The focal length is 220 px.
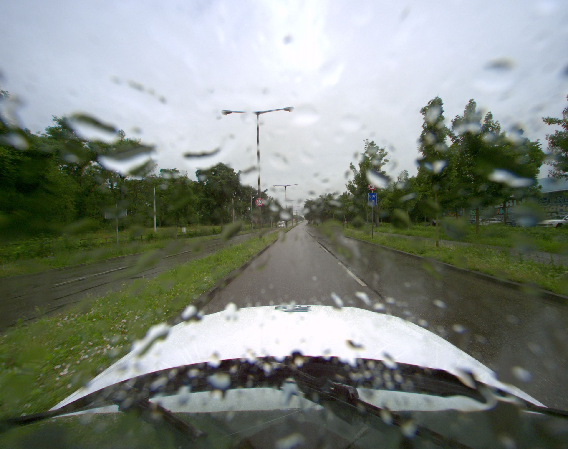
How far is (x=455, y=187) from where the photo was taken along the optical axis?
1614cm

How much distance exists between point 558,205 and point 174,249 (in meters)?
51.6

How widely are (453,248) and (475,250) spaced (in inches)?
52.4

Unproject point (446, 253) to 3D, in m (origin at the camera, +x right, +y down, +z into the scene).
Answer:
(5.92, 1.06, 7.92)

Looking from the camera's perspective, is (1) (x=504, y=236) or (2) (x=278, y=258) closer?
(2) (x=278, y=258)

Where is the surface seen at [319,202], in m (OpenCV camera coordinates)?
(8.36, -4.96, 51.04)

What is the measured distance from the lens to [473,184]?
511 inches

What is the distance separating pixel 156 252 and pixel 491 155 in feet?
76.0

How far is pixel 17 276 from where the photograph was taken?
8.69 meters

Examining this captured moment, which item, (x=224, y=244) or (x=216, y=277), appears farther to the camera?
(x=224, y=244)

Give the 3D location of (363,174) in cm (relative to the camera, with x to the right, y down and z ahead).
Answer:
(686, -426, 1872)

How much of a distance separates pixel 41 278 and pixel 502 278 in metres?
16.1

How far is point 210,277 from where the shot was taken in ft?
17.9

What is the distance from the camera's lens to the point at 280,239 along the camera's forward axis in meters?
20.3

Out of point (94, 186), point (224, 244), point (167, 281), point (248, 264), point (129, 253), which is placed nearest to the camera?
point (167, 281)

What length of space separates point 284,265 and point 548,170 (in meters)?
20.3

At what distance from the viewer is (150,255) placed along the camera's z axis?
1613cm

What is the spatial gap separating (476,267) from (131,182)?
50258 millimetres

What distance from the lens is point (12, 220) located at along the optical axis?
22.2m

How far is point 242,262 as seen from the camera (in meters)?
7.42

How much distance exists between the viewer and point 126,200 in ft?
134

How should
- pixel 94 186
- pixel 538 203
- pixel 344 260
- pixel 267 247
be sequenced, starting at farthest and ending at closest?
pixel 538 203
pixel 94 186
pixel 267 247
pixel 344 260
